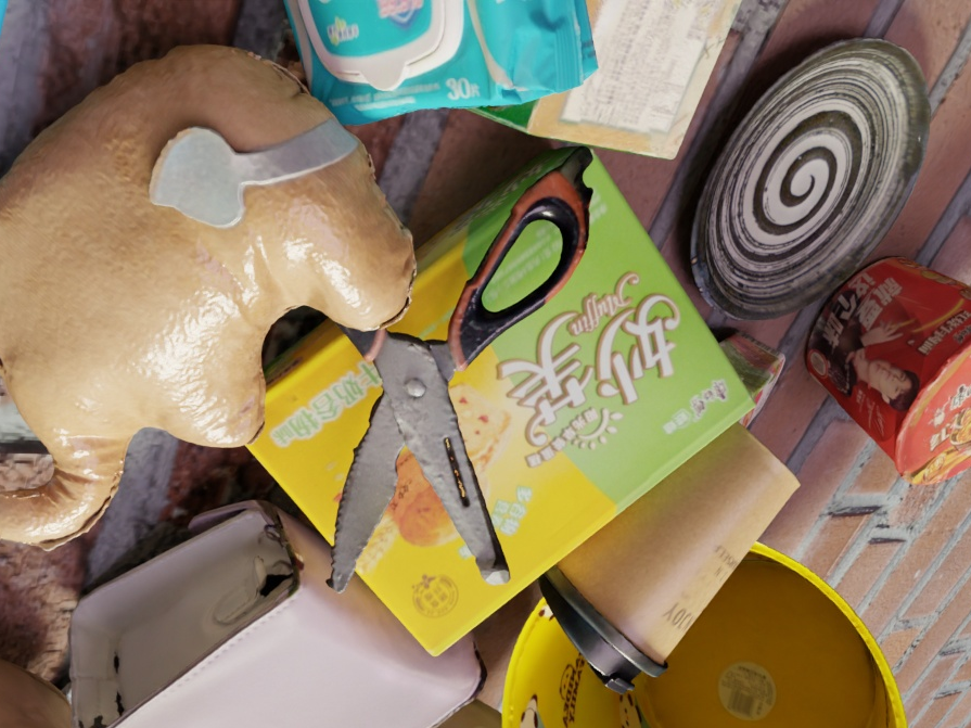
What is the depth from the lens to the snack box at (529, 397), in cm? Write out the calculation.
Opposite edges: (317, 529), (664, 259)
Physical span across the view ≈ 21.8 cm
Span in pixels = √((664 - 317)² + (529 - 259)²) = 440 px
Focal length ≈ 1000 px
Depth = focal length × physical span / span in pixels = 1000 × 21.8 / 440 = 49.5 cm
